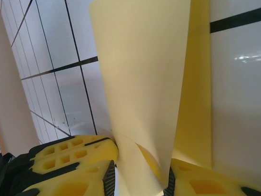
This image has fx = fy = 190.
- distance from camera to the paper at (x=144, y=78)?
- 10.8 cm
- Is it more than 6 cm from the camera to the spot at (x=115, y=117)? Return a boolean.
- true
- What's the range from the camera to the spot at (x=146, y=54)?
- 10.2 cm
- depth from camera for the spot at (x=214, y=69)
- 7.5 cm
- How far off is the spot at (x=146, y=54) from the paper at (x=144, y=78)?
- 1.4 cm
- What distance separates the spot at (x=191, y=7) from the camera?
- 7.6 cm
